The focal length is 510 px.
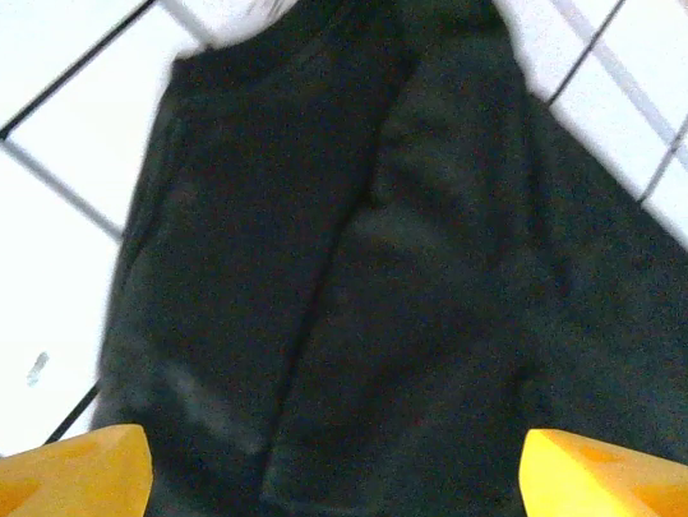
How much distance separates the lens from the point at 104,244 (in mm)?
221

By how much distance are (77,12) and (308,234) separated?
0.478ft

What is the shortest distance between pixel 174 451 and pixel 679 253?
14.03 inches

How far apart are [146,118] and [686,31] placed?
0.40 m

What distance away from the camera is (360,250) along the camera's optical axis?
0.26 meters

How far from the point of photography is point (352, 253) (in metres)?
0.26

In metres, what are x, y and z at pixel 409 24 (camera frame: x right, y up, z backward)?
(0.036, 0.130, -0.283)

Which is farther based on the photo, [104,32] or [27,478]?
[104,32]

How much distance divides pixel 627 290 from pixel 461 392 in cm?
14.5

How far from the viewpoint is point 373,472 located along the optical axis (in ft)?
0.84

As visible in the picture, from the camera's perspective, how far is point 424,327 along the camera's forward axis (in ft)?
0.91

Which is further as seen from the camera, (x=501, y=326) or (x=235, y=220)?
(x=501, y=326)

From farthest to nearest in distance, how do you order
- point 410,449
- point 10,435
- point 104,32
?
point 410,449, point 104,32, point 10,435

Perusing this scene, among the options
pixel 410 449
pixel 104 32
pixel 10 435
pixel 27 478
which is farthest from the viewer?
pixel 410 449

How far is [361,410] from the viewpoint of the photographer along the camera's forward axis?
257 mm

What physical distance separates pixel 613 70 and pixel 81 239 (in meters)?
0.35

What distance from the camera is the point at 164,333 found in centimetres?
21.7

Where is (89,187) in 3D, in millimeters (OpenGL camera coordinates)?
(-113, 32, -221)

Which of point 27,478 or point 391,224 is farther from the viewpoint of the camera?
point 391,224

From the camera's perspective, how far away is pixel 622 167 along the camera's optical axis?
353 mm

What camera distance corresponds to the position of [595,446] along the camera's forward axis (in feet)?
0.27

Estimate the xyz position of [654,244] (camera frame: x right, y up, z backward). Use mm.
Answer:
(214, 10, -353)

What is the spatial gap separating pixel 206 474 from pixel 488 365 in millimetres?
165
